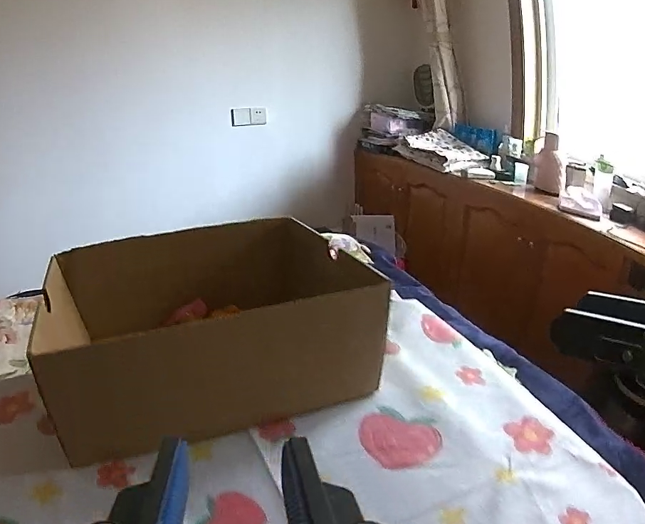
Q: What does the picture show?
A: An open cardboard box sits on a white cloth printed with strawberries and flowers, with a cluttered wooden cabinet by a bright window behind it.
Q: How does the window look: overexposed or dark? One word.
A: Overexposed
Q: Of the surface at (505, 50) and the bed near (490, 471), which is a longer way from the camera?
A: surface at (505, 50)
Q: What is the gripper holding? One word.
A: Nothing
